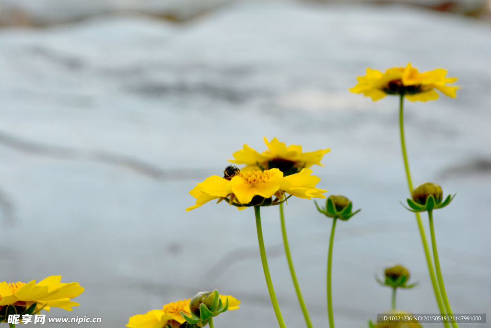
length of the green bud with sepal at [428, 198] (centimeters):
2.0
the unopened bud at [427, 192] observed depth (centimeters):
23.8
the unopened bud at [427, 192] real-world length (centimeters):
1.1
